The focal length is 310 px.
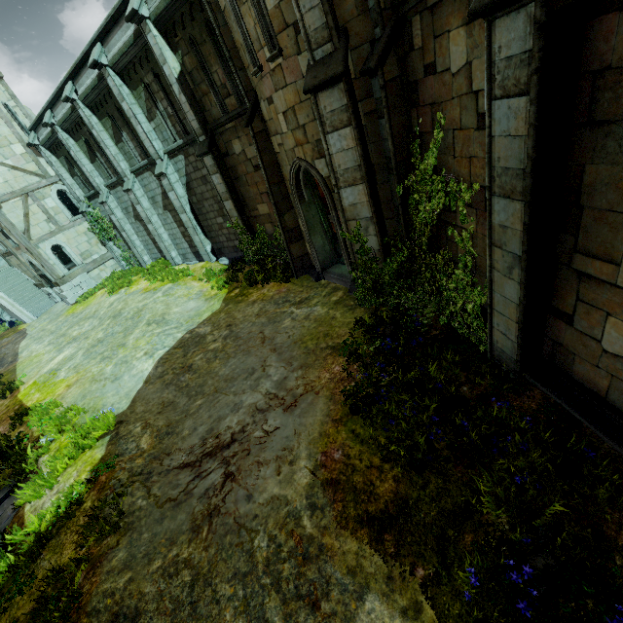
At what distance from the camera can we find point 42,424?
30.7 ft

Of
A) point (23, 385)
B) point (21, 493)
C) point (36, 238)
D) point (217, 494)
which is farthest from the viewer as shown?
point (36, 238)

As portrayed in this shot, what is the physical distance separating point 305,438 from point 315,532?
162cm

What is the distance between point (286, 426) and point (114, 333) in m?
10.7

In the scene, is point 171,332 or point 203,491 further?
point 171,332

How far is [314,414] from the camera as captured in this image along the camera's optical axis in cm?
636

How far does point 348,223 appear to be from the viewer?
307 inches

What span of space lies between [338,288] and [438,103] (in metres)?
5.87

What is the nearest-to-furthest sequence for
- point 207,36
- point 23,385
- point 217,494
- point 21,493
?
point 217,494 < point 21,493 < point 207,36 < point 23,385

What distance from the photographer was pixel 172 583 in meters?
4.69

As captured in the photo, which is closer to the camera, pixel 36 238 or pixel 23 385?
pixel 23 385

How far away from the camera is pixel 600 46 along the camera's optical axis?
2.99m

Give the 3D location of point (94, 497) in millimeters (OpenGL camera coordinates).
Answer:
(-4335, -3731, -6234)

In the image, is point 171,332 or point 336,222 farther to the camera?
point 171,332

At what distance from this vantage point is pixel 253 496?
541 centimetres

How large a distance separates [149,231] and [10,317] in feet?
52.0

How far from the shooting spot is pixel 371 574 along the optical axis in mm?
3957

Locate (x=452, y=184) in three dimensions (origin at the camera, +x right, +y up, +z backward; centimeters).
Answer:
(262, 237, -581)

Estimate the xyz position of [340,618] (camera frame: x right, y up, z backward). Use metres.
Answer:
(0.34, -3.68, -3.74)

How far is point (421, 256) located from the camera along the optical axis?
759cm

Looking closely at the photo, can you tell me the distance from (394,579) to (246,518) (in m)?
2.47

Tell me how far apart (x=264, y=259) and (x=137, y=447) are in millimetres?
9463

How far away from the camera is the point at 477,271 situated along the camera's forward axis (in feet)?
20.2
